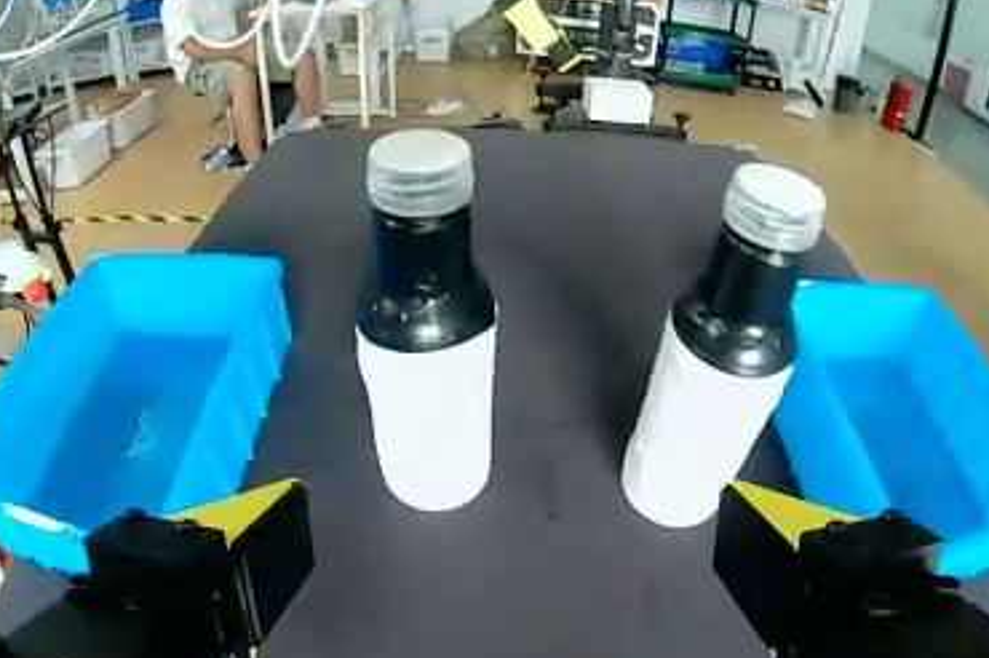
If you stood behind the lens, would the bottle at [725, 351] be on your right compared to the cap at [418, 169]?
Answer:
yes
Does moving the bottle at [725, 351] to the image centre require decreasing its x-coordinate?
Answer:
yes
